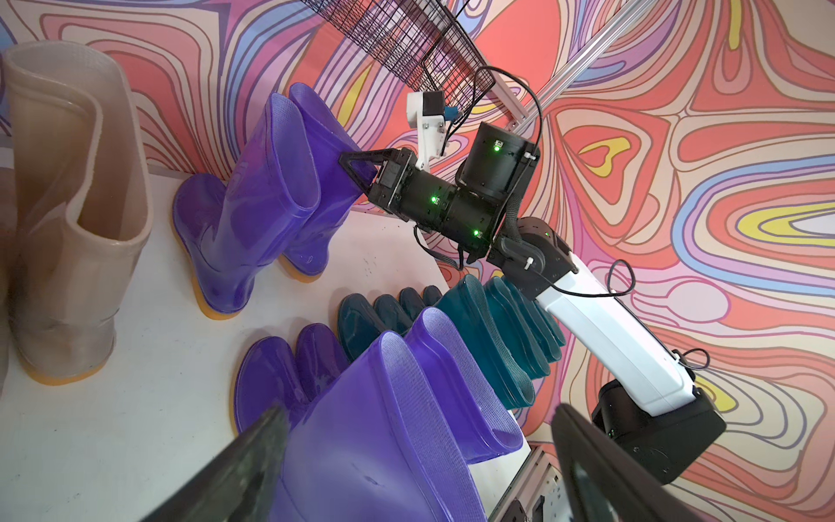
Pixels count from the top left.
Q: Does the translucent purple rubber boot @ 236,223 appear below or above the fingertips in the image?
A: above
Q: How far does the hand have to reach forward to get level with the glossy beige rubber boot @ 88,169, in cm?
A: ~10.5 centimeters
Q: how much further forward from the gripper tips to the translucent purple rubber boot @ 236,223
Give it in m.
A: ~0.239 meters
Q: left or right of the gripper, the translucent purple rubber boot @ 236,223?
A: left
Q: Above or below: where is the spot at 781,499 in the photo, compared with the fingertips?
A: below
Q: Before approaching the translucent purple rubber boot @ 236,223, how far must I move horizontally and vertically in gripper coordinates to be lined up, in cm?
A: left 20.0 centimeters / down 2.6 centimeters
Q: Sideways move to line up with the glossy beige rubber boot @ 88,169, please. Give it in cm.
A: left 18.6 centimeters
